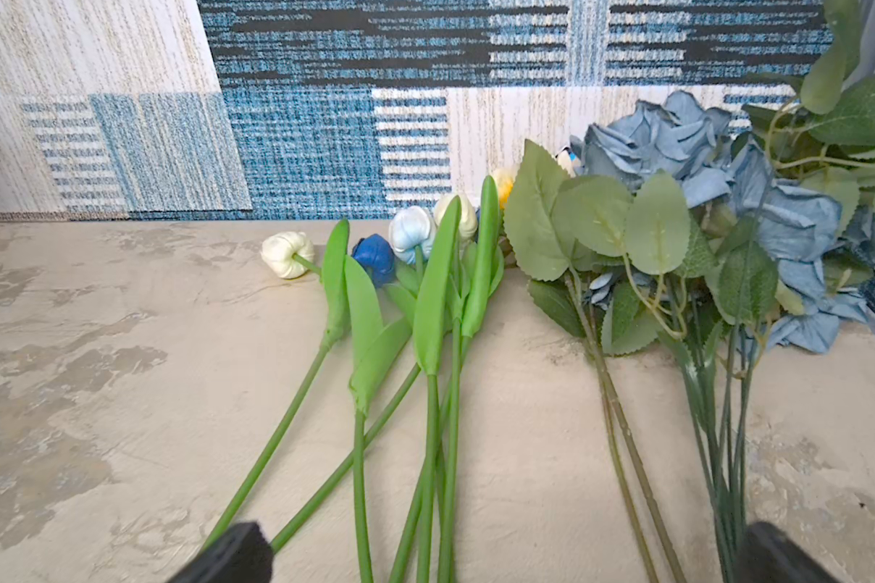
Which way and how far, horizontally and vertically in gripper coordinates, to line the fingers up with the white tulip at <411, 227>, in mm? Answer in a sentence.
The sideways and vertical offset from the gripper's axis to the white tulip at <411, 227> is 62 mm to the left and 41 mm down.
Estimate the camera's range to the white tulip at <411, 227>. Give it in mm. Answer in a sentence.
The distance between the lens and the white tulip at <411, 227> is 353 mm.
